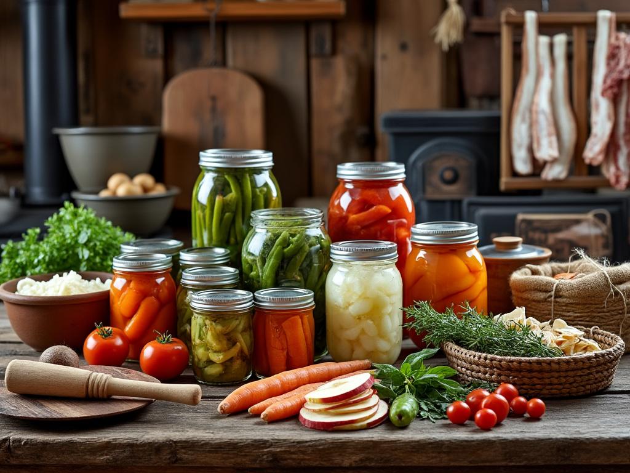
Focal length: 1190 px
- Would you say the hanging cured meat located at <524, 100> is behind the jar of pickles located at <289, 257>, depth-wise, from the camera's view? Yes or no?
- yes
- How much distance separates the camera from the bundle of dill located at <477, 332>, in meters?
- approx. 1.588 m
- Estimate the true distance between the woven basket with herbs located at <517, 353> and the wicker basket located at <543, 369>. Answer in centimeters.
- approx. 4.6 cm
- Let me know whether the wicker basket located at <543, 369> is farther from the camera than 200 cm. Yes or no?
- no
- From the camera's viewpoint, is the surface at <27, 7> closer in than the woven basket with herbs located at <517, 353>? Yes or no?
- no
